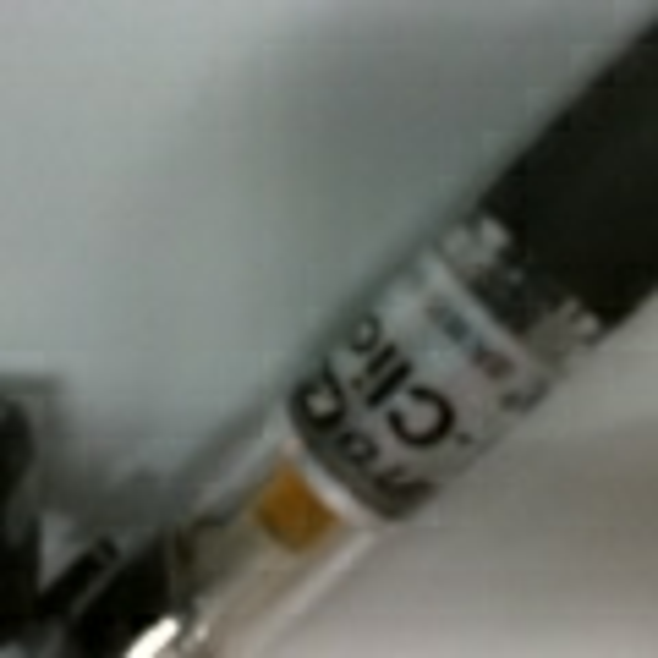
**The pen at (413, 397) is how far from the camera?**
0.050 m

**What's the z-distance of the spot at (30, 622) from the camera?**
0.061 m

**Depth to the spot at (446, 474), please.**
0.052 m

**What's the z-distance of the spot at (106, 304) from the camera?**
0.060 m

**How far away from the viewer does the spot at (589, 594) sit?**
0.067 m

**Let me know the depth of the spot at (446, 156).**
0.056 m

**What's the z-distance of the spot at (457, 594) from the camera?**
0.068 m

